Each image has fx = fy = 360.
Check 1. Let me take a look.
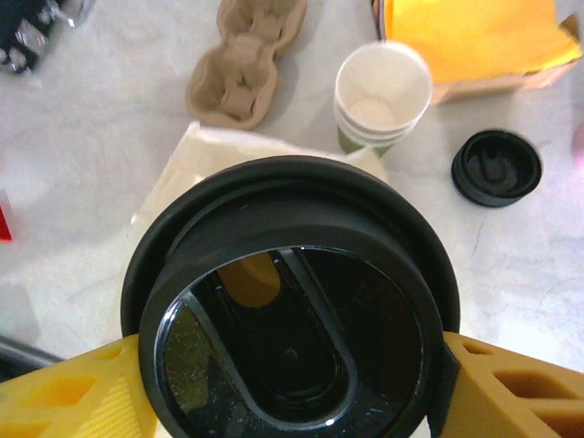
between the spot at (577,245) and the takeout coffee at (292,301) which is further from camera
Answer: The spot at (577,245)
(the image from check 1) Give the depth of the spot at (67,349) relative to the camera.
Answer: 46.5 cm
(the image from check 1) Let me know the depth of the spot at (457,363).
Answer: 7.3 cm
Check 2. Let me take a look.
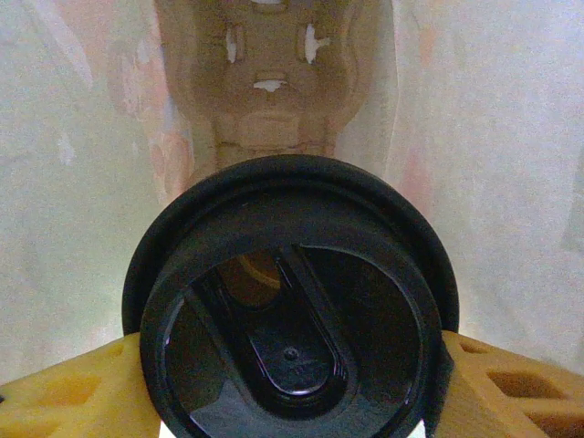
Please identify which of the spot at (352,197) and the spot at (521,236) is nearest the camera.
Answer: The spot at (352,197)
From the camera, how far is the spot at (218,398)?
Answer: 8.9 cm
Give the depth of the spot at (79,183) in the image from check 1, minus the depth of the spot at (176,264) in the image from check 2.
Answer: 41.4 cm
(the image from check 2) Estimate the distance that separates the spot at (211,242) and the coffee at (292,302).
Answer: 2.5 cm
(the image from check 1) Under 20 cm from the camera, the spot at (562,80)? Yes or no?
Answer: No
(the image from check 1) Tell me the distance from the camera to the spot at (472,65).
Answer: 42.4 cm
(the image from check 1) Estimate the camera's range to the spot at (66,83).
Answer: 51.7 cm
